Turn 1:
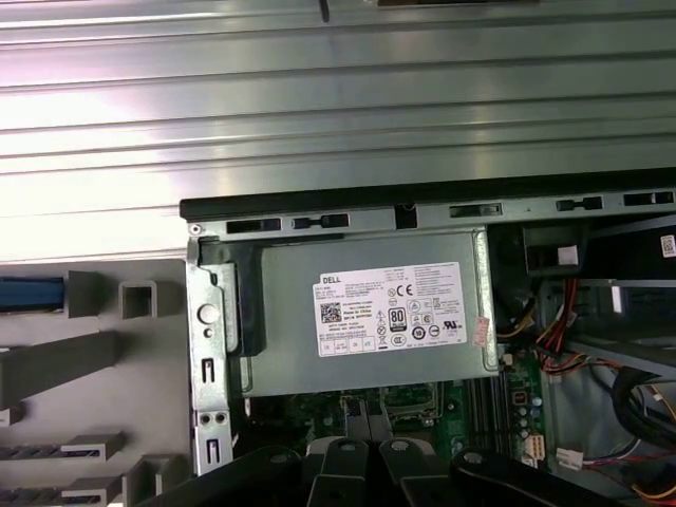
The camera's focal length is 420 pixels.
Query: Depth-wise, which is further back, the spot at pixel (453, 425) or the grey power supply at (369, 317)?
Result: spot at pixel (453, 425)
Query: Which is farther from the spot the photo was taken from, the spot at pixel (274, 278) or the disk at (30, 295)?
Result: disk at (30, 295)
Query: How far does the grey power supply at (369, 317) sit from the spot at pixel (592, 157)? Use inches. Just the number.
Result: 12.2
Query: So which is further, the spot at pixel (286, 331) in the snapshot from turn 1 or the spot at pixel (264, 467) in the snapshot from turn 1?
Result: spot at pixel (286, 331) in the snapshot from turn 1
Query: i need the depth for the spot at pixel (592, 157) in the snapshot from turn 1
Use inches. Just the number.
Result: 15.3
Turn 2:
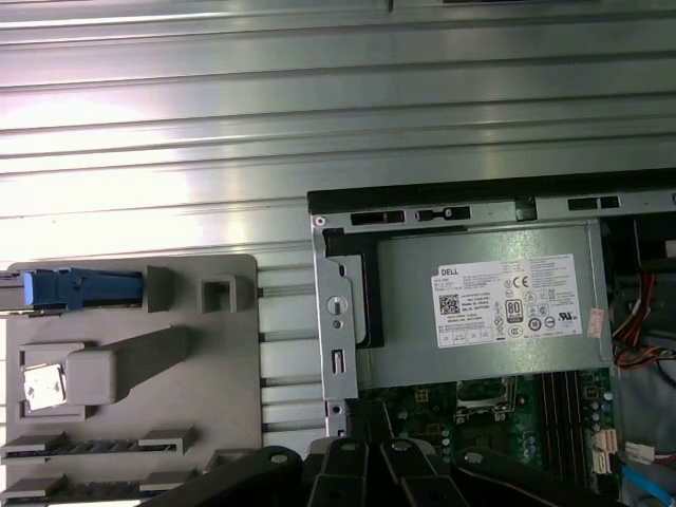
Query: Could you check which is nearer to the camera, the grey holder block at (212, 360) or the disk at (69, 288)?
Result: disk
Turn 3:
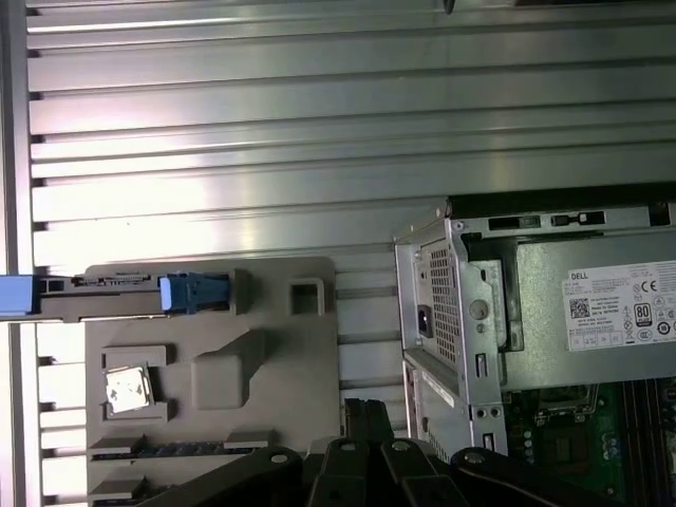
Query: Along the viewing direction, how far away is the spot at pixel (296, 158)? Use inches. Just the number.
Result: 14.9
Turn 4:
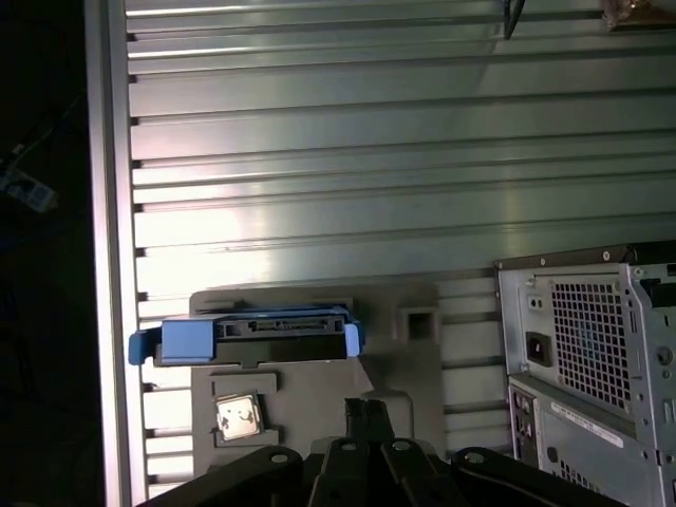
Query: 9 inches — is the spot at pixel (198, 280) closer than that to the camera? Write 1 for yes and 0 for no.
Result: 0
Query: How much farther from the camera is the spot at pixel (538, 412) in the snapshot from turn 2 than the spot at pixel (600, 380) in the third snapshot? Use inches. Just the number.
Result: 5.4
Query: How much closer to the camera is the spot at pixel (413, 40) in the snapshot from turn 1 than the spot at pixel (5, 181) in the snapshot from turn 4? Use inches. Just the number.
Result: 29.6
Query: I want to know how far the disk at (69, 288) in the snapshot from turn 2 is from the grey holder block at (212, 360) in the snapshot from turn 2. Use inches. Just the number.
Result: 6.1
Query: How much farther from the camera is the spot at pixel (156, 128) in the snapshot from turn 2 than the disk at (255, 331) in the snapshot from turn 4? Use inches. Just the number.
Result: 6.4
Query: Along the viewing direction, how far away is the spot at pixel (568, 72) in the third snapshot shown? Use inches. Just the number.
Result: 15.4
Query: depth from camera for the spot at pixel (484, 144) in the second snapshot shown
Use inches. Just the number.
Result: 15.2
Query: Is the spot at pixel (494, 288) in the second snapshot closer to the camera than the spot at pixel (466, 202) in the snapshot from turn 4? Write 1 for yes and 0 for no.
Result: 1
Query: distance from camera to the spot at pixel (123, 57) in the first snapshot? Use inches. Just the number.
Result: 15.0
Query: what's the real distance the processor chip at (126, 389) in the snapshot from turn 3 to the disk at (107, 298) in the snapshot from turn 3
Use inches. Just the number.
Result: 6.5
